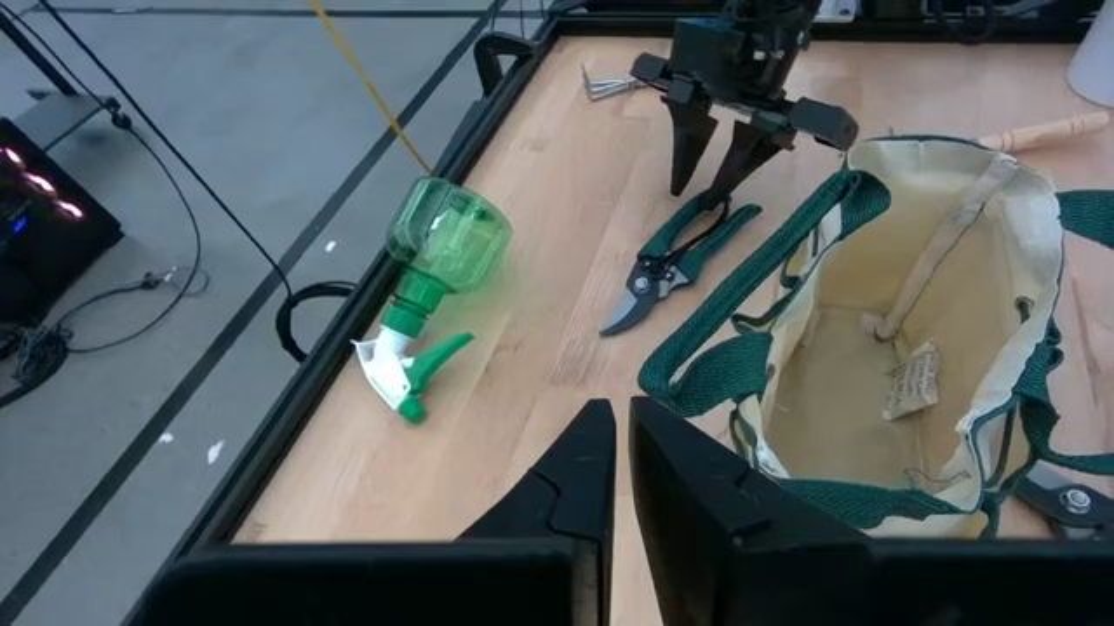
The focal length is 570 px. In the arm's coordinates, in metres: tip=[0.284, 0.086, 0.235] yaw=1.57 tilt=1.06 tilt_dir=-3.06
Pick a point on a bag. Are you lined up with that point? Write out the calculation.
Bag: at (914, 253)
Spot straight below the gripper: below the picture
Error right in the picture: about 0.166 m
Error up in the picture: about 0.172 m
Picture right, in the arm's axes = (cos(yaw), sin(yaw)) = (cos(1.57), sin(1.57)) = (0.001, 1.000)
Picture up, in the arm's axes = (-sin(yaw), cos(yaw)) = (-1.000, 0.001)
Move = error right * picture right + error up * picture up = 0.166 * (0.001, 1.000) + 0.172 * (-1.000, 0.001) = (-0.172, 0.166) m
New position = tip + move = (0.284, 0.086) + (-0.172, 0.166) = (0.112, 0.252) m
Length of the move = sqrt((-0.172)^2 + 0.166^2) = 0.239 m
Lined up (within 0.02 m)? 0.239 >= 0.02, so no
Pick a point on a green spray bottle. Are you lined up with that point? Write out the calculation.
Green spray bottle: at (449, 232)
Spot straight below the gripper: below the picture
Error right in the picture: about -0.119 m
Error up in the picture: about 0.261 m
Picture right, in the arm's axes = (cos(yaw), sin(yaw)) = (cos(1.57), sin(1.57)) = (0.001, 1.000)
Picture up, in the arm's axes = (-sin(yaw), cos(yaw)) = (-1.000, 0.001)
Move = error right * picture right + error up * picture up = -0.119 * (0.001, 1.000) + 0.261 * (-1.000, 0.001) = (-0.261, -0.119) m
New position = tip + move = (0.284, 0.086) + (-0.261, -0.119) = (0.023, -0.033) m
Length of the move = sqrt((-0.261)^2 + (-0.119)^2) = 0.287 m
Lined up (within 0.02 m)? 0.287 >= 0.02, so no
